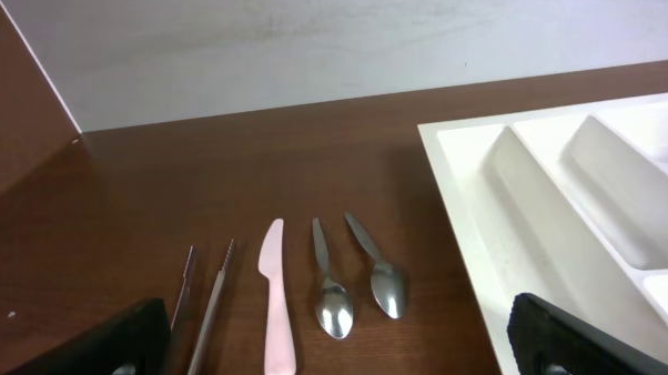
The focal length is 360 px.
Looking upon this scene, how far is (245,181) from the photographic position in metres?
0.452

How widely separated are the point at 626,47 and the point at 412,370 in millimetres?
603

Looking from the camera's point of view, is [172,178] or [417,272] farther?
[172,178]

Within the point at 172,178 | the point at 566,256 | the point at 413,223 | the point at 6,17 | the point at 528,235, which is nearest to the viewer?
the point at 566,256

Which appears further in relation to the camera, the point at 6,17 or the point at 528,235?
the point at 6,17

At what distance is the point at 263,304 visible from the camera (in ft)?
0.974

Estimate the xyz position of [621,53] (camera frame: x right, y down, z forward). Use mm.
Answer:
(448, -208, 544)

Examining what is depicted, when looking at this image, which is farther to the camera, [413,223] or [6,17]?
[6,17]

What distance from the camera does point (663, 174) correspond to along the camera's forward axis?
27.8cm

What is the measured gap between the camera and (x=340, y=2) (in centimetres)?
52.9

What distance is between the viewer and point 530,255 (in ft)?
0.958

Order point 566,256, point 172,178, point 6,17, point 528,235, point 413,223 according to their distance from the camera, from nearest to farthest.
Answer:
point 566,256 → point 528,235 → point 413,223 → point 172,178 → point 6,17

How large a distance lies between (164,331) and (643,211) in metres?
0.366

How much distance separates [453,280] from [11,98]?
675mm

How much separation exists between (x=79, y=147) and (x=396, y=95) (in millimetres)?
546

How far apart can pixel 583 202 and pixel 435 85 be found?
0.327 meters

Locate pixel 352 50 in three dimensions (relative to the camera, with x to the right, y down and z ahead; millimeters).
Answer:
(29, -217, 569)

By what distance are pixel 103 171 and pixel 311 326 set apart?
433 millimetres

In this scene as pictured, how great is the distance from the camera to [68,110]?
0.650 metres

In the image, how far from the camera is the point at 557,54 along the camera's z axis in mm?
552

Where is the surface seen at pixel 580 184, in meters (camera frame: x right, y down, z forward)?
(0.246, -0.003, 0.351)

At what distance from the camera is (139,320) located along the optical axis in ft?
0.274

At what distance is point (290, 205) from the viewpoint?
1.307 ft
